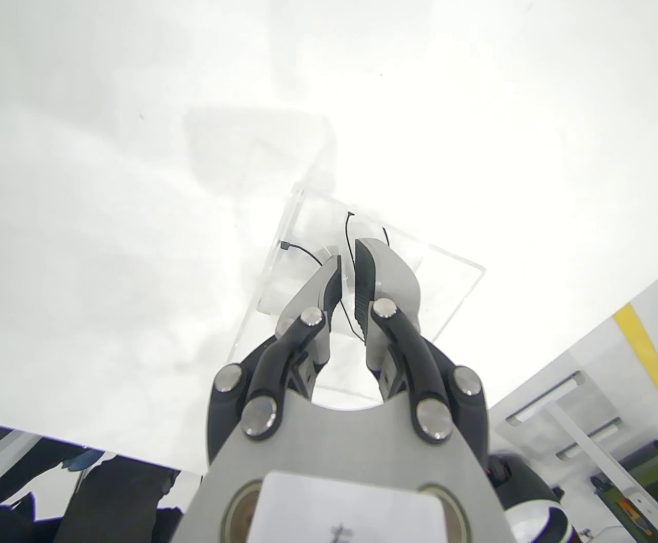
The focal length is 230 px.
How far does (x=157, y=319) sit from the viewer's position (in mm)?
141

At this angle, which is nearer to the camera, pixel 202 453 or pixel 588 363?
pixel 202 453

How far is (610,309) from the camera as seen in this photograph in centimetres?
19.0

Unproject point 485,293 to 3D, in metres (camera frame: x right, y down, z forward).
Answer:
(0.100, 0.029, 0.167)

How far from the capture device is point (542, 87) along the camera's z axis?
12.0 cm

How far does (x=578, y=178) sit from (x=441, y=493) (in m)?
0.182

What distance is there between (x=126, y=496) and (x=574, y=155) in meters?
0.885

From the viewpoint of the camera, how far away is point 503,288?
16.8cm

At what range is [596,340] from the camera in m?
1.231

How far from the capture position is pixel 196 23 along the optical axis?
0.094 meters

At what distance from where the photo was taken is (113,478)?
48.6cm

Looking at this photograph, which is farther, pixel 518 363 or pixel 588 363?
pixel 588 363

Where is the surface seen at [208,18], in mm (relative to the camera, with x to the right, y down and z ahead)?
(-57, -96, 94)

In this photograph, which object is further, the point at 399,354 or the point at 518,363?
the point at 518,363

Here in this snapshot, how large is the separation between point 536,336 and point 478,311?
0.216 feet

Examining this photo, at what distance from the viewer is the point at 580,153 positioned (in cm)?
13.6

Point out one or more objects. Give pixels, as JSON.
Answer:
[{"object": "thin black zip tie", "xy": [346, 235]}, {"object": "clear tray", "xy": [443, 287]}]

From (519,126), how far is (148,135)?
0.187 meters
